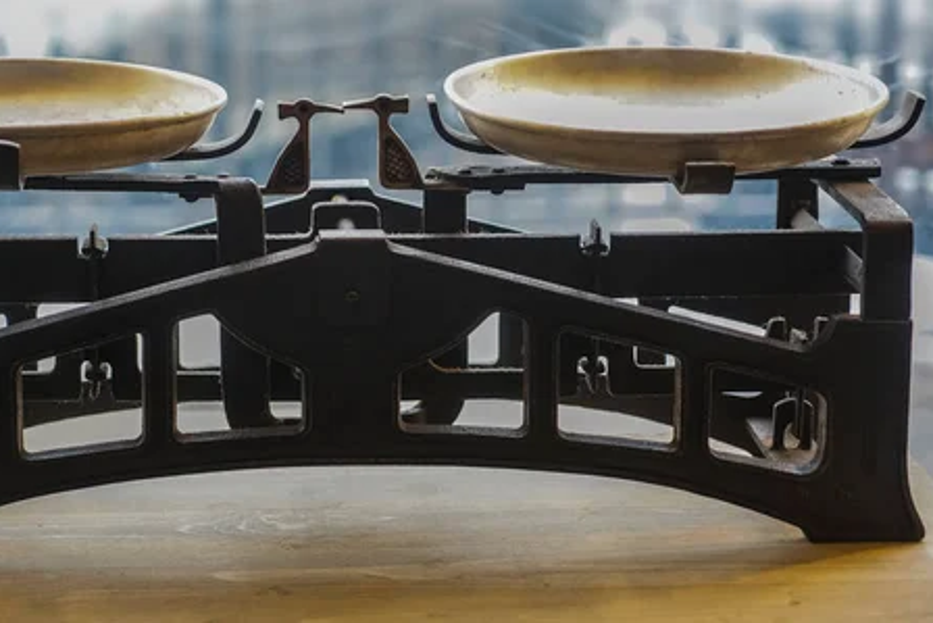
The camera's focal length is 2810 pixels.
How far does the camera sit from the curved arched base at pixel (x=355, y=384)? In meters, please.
1.266 meters.

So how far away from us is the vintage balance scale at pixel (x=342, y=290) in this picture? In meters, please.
1.249 meters.

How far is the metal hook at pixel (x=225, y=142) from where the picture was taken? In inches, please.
54.5 inches.

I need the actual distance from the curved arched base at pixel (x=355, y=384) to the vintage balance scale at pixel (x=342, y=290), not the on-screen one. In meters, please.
0.046 meters.

